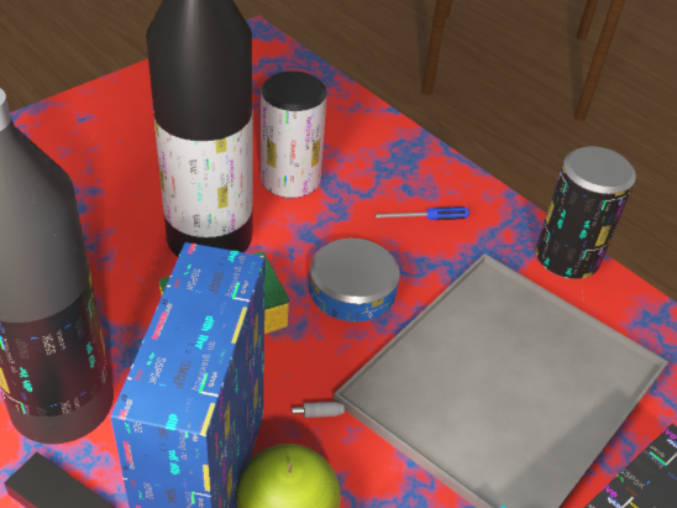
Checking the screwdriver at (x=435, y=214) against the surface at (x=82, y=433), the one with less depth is the surface at (x=82, y=433).
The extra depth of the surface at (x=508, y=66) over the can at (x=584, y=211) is 1.510 m.
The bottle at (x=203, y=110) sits 0.733 m from the camera.
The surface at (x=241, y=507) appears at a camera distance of 0.634 m.
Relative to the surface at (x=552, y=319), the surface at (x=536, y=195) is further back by 1.126 m.
